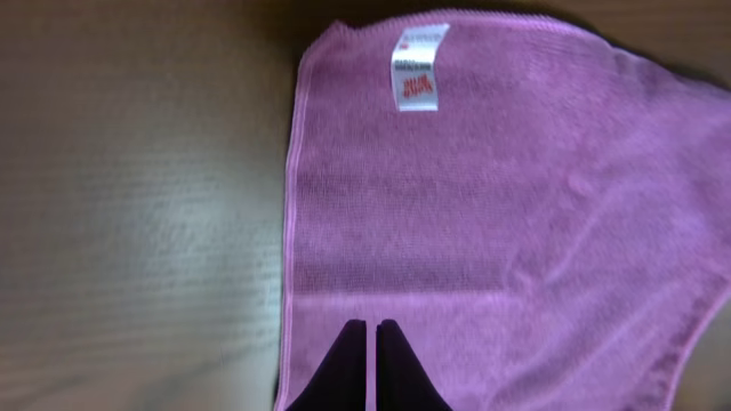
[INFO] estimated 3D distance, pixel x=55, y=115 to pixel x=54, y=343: 11 centimetres.
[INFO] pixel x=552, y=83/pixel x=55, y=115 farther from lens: Pixel x=552, y=83.
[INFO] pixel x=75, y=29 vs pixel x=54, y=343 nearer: Pixel x=75, y=29.
